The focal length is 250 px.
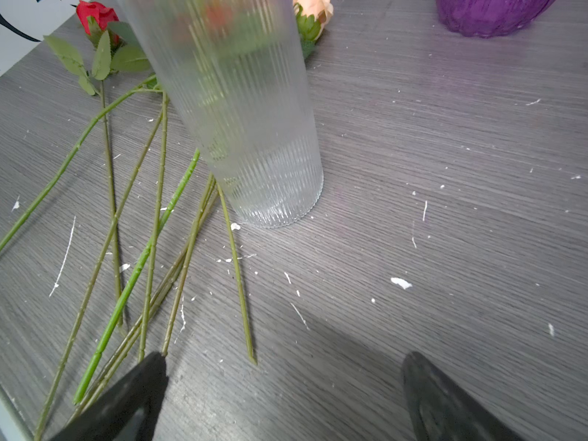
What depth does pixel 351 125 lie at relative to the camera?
0.243 m

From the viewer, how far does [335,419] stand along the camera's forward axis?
0.146m

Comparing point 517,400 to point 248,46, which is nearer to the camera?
point 248,46

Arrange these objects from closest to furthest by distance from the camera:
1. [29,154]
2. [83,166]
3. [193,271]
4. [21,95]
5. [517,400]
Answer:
1. [517,400]
2. [193,271]
3. [83,166]
4. [29,154]
5. [21,95]

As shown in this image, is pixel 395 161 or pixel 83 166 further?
pixel 83 166

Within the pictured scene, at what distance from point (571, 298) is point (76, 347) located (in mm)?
349

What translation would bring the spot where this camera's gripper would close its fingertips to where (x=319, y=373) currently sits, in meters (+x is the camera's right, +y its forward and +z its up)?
(0.020, 0.064, -0.040)

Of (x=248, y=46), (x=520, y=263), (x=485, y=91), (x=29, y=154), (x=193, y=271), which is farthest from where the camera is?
(x=29, y=154)

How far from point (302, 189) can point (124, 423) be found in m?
0.150

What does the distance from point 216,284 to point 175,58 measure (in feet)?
0.475

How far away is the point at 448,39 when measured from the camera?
271mm

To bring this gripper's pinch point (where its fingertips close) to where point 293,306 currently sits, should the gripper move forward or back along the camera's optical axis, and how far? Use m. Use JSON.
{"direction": "forward", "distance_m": 0.084}

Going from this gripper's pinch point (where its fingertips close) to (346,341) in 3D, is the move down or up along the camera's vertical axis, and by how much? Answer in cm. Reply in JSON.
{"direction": "down", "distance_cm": 2.3}

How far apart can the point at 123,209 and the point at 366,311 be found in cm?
24.7

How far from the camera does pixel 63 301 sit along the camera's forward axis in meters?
0.214

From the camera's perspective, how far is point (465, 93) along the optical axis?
0.772 feet

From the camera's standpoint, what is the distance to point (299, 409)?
0.494ft

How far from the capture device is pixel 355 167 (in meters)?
0.221

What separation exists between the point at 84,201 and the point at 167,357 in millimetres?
197

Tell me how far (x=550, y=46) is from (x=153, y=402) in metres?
0.391

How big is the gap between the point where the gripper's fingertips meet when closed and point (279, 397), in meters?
0.082

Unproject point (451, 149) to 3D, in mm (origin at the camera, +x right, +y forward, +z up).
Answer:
(131, 212, 55)

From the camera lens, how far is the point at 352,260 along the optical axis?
18.5 centimetres

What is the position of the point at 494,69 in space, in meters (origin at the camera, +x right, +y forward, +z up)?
(0.189, 0.241, 0.133)

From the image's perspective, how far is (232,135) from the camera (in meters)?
0.135

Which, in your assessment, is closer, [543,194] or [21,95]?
[543,194]

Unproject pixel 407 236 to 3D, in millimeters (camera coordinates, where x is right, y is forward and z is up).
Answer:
(84, 186, -11)
